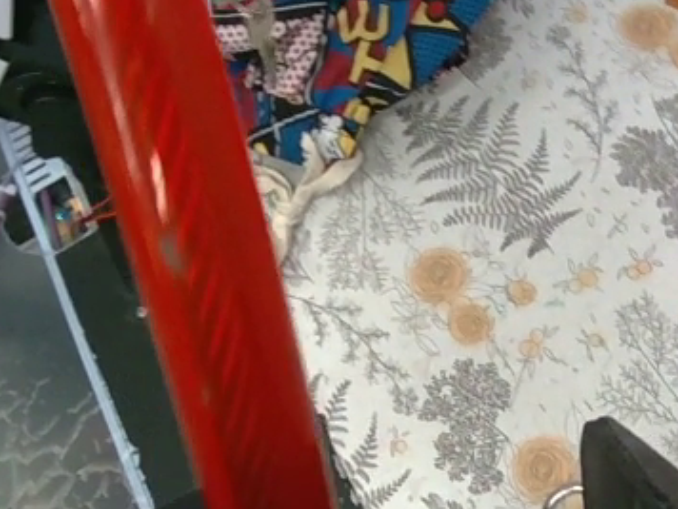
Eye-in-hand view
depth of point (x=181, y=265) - 7.3cm
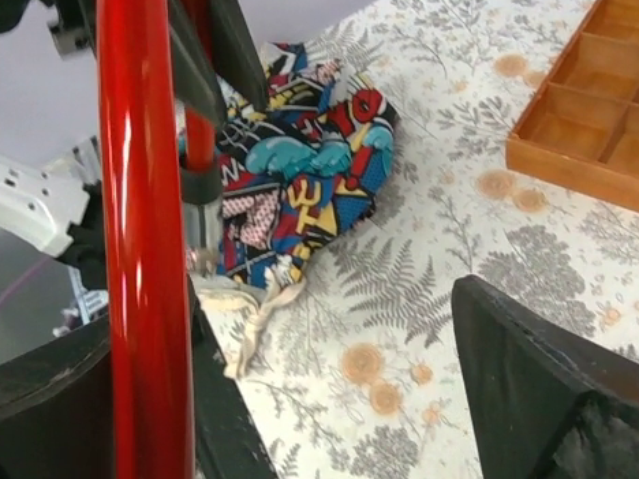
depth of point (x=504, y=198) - 61.1cm
